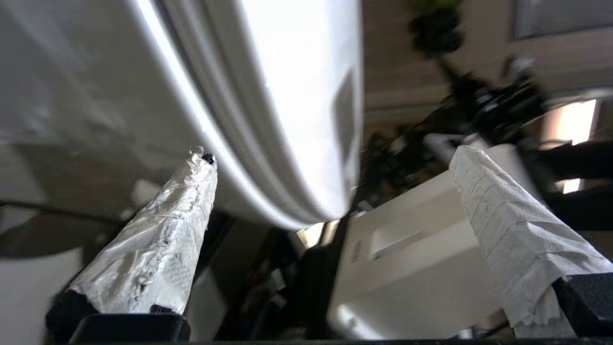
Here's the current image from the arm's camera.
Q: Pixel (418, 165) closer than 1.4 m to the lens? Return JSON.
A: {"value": true}
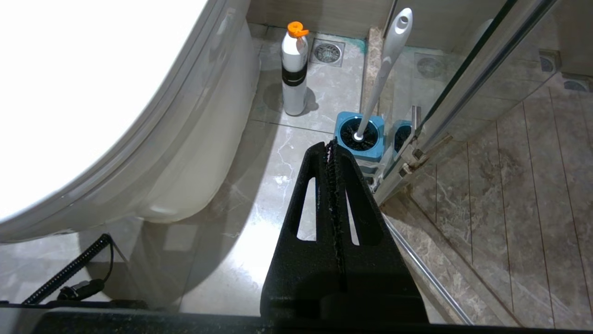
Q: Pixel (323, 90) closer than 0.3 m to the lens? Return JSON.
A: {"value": false}
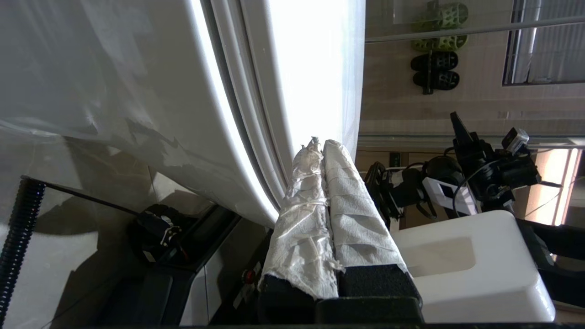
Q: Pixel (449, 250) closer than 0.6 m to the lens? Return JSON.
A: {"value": true}
